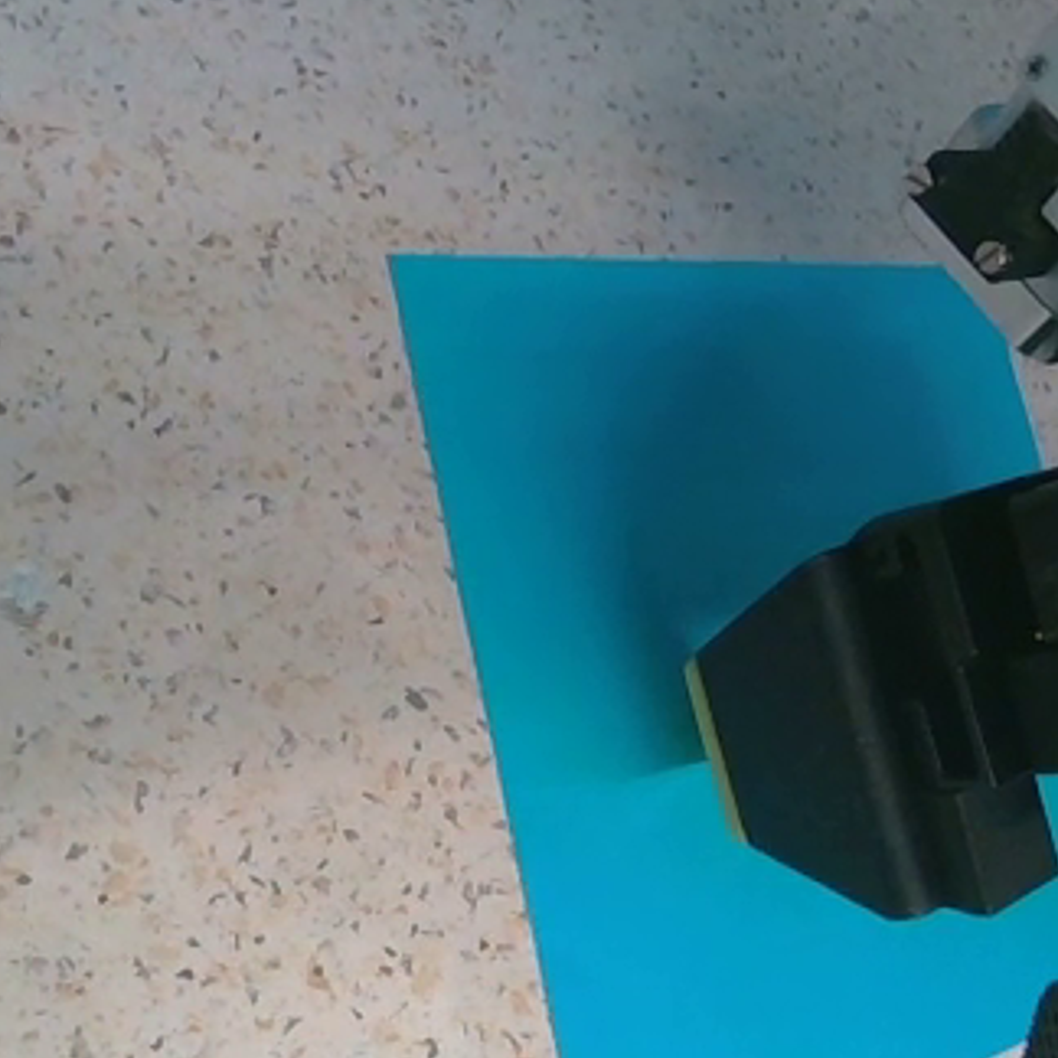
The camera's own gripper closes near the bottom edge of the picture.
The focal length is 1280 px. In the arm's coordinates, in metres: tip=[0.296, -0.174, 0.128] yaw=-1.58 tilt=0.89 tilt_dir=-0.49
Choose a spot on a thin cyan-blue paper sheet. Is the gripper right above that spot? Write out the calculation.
Thin cyan-blue paper sheet: pixel (654, 435)
Where the gripper would land: (37, 985)
Offset right in the picture ≈ 0.123 m
Offset up in the picture ≈ 0.113 m
Picture right, in the arm's axes = (cos(yaw), sin(yaw)) = (cos(-1.58), sin(-1.58)) = (-0.009, -1.000)
Picture up, in the arm's axes = (-sin(yaw), cos(yaw)) = (1.000, -0.009)
Move = offset right · picture right + offset up · picture up = 0.123 · (-0.009, -1.000) + 0.113 · (1.000, -0.009) = (0.112, -0.124) m
Target = tip + move = (0.296, -0.174) + (0.112, -0.124) = (0.408, -0.298) m
Distance to move = √(0.112² + (-0.124)²) = 0.167 m
Lined up (within 0.02 m)? 0.167 ≥ 0.02, so no
